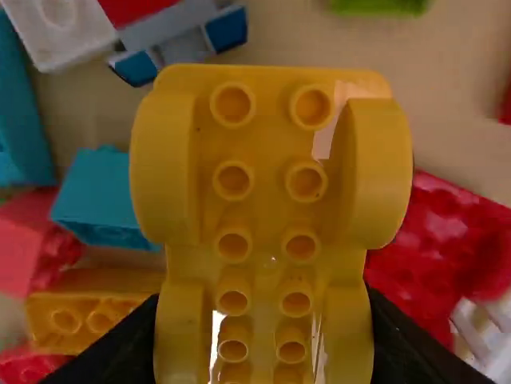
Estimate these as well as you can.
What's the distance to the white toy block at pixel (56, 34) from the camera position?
10.4 cm
